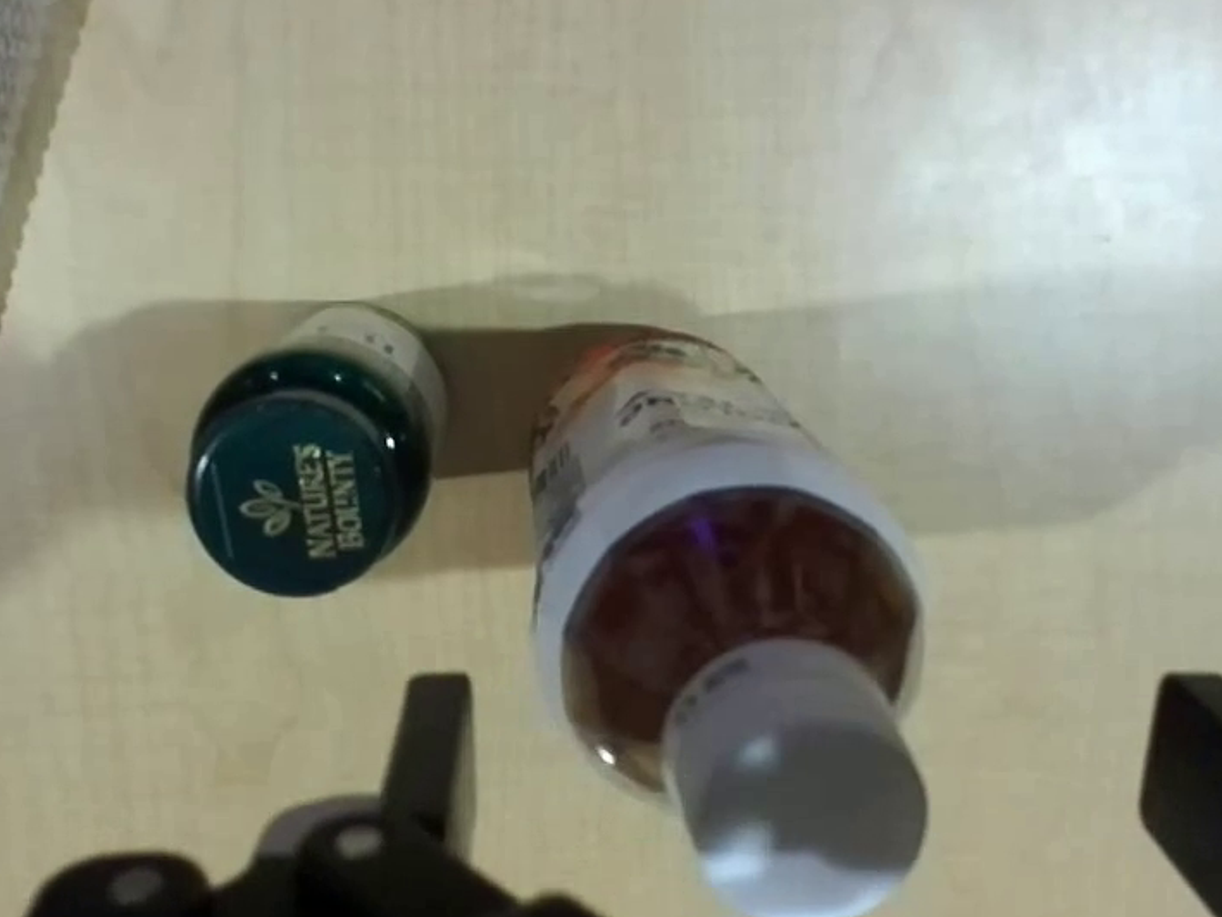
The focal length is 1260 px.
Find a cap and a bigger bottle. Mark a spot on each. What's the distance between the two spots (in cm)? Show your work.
Cap: pixel (791, 776), depth ~ 15.6 cm
Bigger bottle: pixel (723, 552), depth ~ 19.2 cm
Offset in the image plane ~ 2.9 cm
Depth offset = 19.2 - 15.6 = 3.6 cm
Straight-line distance = sqrt(offset in the image plane**2 + depth offset**2) = sqrt(2.9**2 + 3.6**2) = 4.6 cm
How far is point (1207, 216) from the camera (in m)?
0.338
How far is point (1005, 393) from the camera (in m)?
0.352
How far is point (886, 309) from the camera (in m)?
0.342
